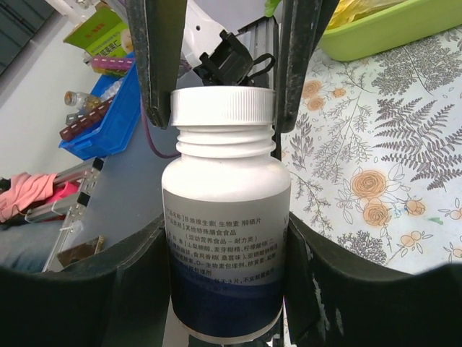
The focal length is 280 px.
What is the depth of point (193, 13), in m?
0.389
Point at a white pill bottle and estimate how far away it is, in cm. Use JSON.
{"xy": [227, 189], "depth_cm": 9.1}
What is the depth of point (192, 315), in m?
0.107
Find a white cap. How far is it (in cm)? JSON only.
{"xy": [214, 105], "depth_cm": 8.8}
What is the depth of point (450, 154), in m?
0.314
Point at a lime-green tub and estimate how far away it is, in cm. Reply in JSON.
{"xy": [411, 21], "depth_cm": 38.4}
